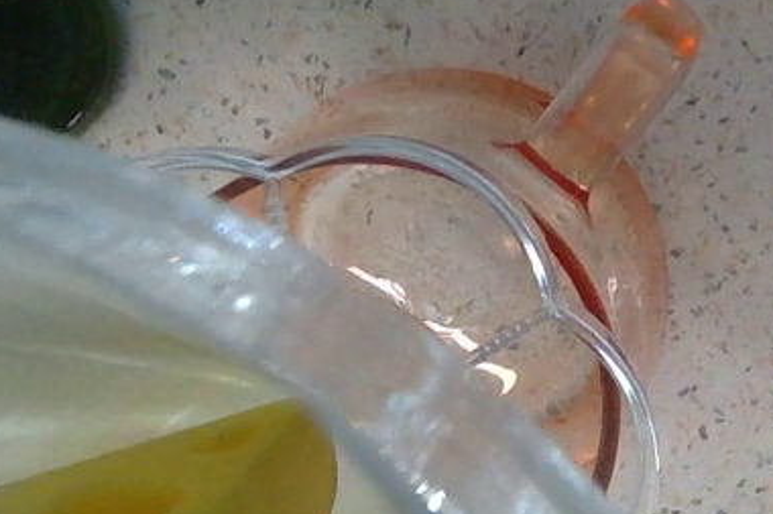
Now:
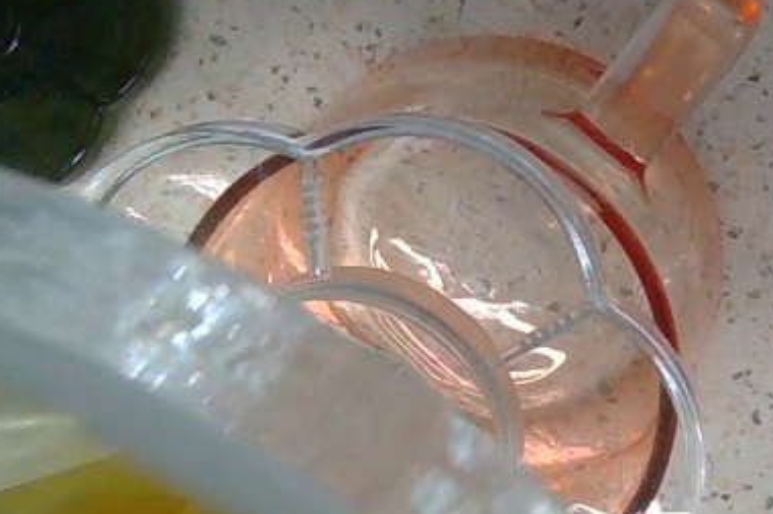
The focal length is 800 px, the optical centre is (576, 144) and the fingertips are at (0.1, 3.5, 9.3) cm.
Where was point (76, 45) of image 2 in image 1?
[22, 81]
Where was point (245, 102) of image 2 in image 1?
[194, 135]
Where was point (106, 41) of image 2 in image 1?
[53, 77]
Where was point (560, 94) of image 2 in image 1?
[507, 124]
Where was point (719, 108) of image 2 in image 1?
[659, 132]
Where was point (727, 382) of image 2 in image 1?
[674, 399]
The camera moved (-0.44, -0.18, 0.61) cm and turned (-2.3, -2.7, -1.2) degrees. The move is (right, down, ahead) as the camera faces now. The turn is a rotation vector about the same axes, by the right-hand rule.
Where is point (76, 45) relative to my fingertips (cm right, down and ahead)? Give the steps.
Same point in image 1: (22, 81)
Lens distortion: small
With the camera's turn undone = (22, 81) rotated by (2.3, 2.7, 1.2) degrees = (76, 40)
Shift in y = 40 − 45 = -5 px, too small to triangulate
Estimated depth ≈ 18.8 cm
Right of the camera ≈ -11.9 cm
Down from the camera ≈ -2.4 cm
From the fingertips = (right, down, depth) − fingertips = (-11.9, -2.4, 18.8) − (0.1, 3.5, 9.3) = (-12.0, -5.9, 9.5) cm
Would the fingertips close on that exact spot? no
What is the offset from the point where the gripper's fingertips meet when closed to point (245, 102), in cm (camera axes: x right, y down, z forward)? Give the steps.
Same point in image 1: (194, 135)
Lens distortion: small
With the camera's turn undone = (194, 135) rotated by (2.3, 2.7, 1.2) degrees = (239, 96)
Shift in x = 239 − 245 = -6 px, too small to triangulate
Estimated depth ≈ 19.8 cm
Right of the camera = (x − centre x) × depth / focal length = (245 − 576) × 19.8 / 800 = -8.2 cm
Down from the camera = (y − centre y) × depth / focal length = (102 − 144) × 19.8 / 800 = -1.0 cm
From the fingertips = (right, down, depth) − fingertips = (-8.2, -1.0, 19.8) − (0.1, 3.5, 9.3) = (-8.3, -4.5, 10.5) cm
Would the fingertips close on that exact spot? no
